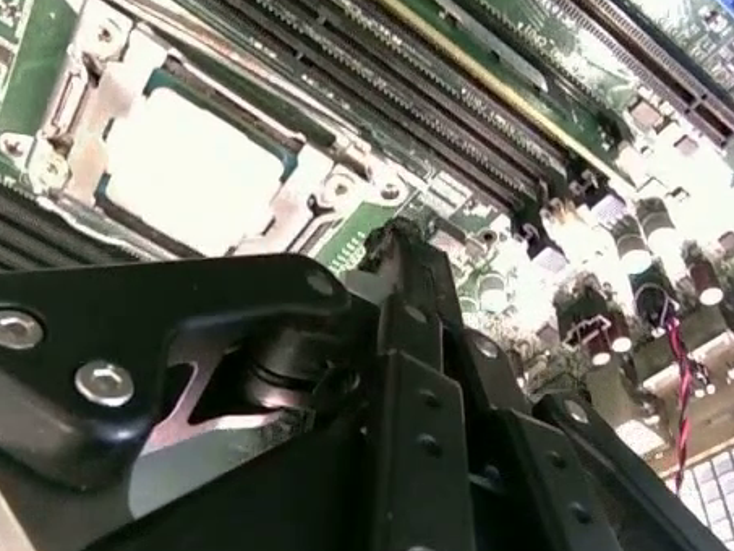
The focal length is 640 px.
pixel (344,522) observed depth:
0.075 m
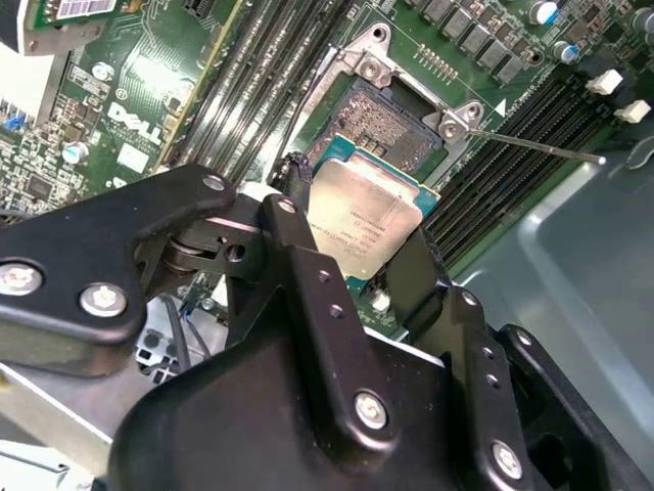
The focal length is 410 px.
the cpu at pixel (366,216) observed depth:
0.151 m
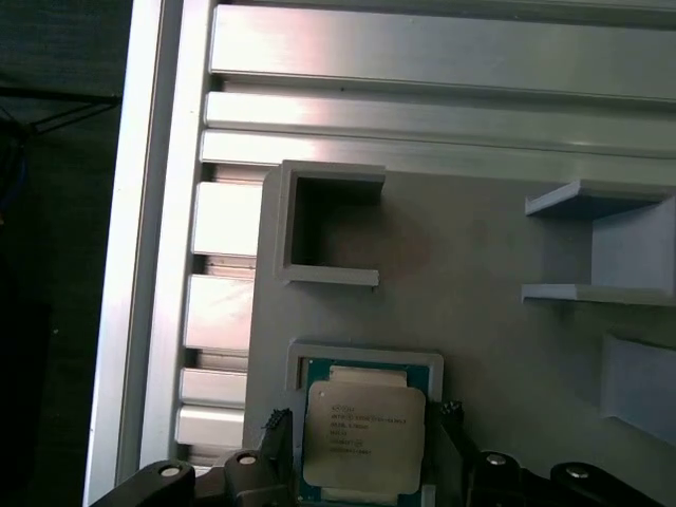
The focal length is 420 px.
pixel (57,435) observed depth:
1.007 m
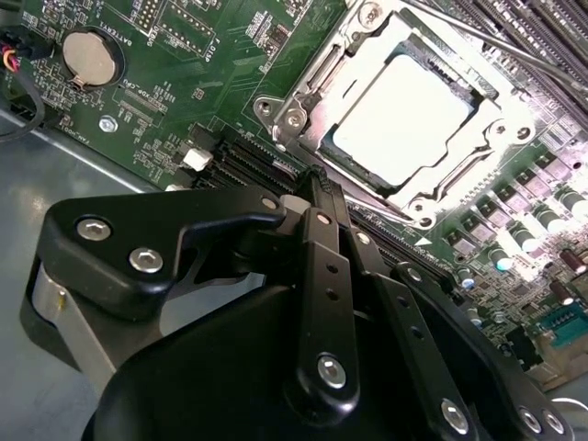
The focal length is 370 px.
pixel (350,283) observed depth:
0.094 m
